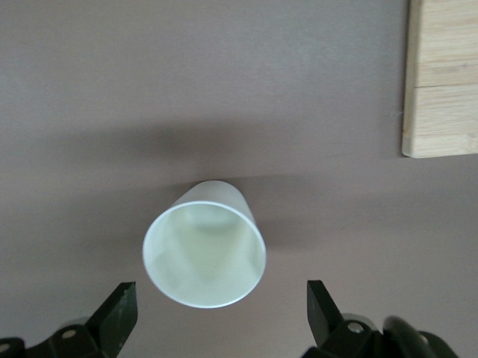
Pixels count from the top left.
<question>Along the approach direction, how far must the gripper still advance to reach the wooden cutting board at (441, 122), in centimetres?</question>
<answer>Around 6.8 centimetres forward.</answer>
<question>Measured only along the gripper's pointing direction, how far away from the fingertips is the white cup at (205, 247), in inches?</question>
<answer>3.0 inches ahead.</answer>
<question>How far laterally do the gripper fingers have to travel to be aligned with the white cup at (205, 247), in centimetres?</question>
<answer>It comes to 1.8 centimetres to the left.</answer>
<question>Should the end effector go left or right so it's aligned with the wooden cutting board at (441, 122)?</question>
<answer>Going by the photo, right.</answer>
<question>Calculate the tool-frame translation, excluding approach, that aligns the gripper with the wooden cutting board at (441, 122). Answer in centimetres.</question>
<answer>It's 16.6 centimetres to the right and 9.7 centimetres up in the gripper's frame.</answer>
